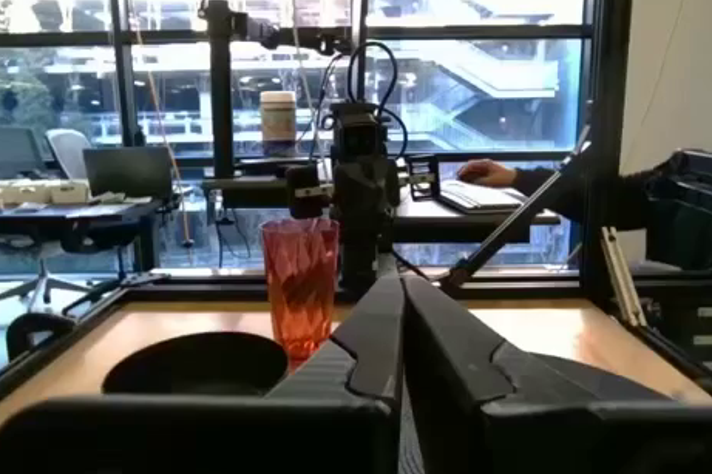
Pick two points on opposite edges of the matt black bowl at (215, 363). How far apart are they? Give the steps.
True size ≈ 15.4 cm
Opposite edges: (118, 363), (286, 363)
Size in the image = 286 - 118 = 168 px
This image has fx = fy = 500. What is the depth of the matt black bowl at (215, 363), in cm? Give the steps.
Depth = focal length · true size / size in the image = 500 · 15.4 / 168 = 45.8 cm
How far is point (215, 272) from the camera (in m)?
0.891
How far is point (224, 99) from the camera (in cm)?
113.7
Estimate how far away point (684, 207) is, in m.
0.872
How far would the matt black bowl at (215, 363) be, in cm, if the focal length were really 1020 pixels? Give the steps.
Depth = focal length · true size / size in the image = 1020 · 15.4 / 168 = 93.5 cm
